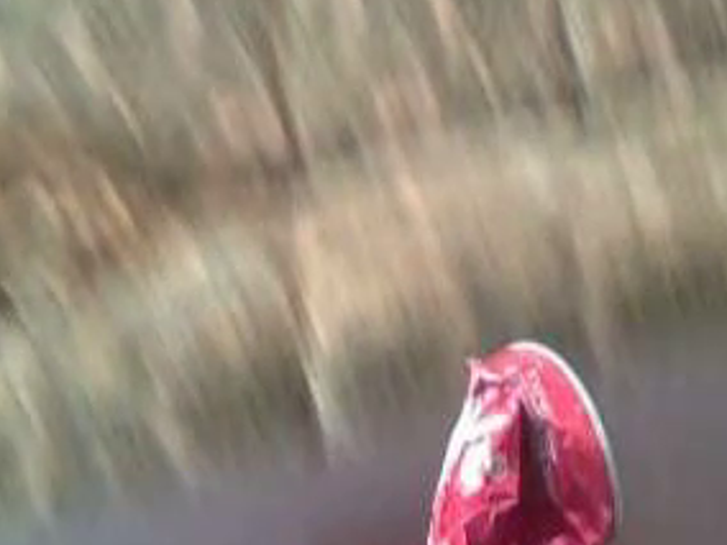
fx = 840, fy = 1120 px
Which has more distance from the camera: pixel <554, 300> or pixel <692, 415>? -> pixel <554, 300>
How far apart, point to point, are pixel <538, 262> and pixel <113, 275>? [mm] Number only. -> 660
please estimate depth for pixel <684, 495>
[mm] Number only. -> 577
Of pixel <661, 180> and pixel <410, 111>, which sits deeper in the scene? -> pixel <410, 111>
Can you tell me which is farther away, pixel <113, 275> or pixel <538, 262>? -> pixel <113, 275>
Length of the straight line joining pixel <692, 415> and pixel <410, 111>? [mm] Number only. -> 1069
